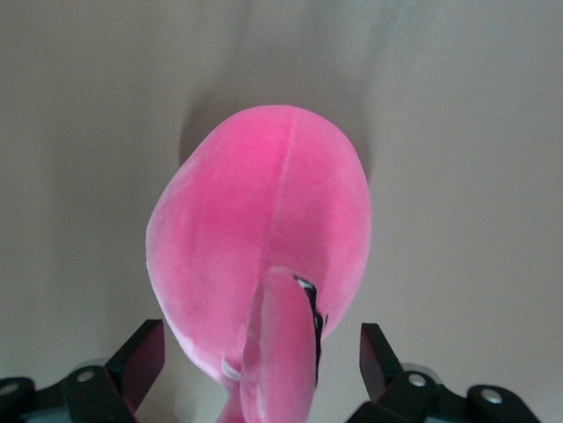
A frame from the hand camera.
Give the pixel coordinates of a pink toy. Answer: (265, 229)
what depth is the spot at pixel (42, 405) at
A rough figure will do. Answer: Around 10 centimeters
The spot at pixel (332, 407) is how far from the camera? A rough figure will do. Answer: Around 38 centimeters
